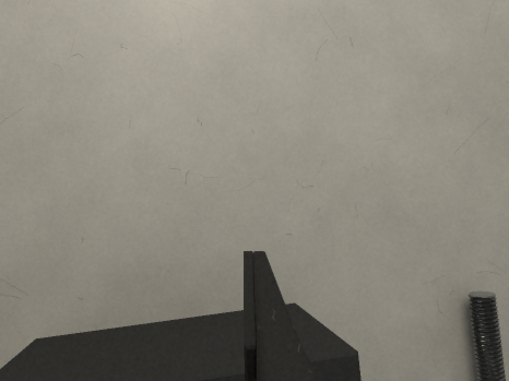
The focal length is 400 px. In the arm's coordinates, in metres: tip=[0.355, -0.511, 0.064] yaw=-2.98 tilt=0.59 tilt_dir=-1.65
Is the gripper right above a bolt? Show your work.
Bolt: pixel (486, 336)
Where the gripper would land: (150, 238)
Offset right in the picture ≈ 0.205 m
Offset up in the picture ≈ -0.065 m
Picture right, in the arm's axes = (cos(yaw), sin(yaw)) = (cos(-2.98), sin(-2.98)) = (-0.987, -0.161)
Picture up, in the arm's axes = (-sin(yaw), cos(yaw)) = (0.161, -0.987)
Move = offset right × picture right + offset up × picture up = 0.205 × (-0.987, -0.161) + (-0.065) × (0.161, -0.987) = (-0.213, 0.031) m
Goal = tip + move = (0.355, -0.511) + (-0.213, 0.031) = (0.142, -0.480) m
Length of the move = √((-0.213)² + 0.031²) = 0.215 m
Lined up (within 0.02 m)? 0.215 ≥ 0.02, so no
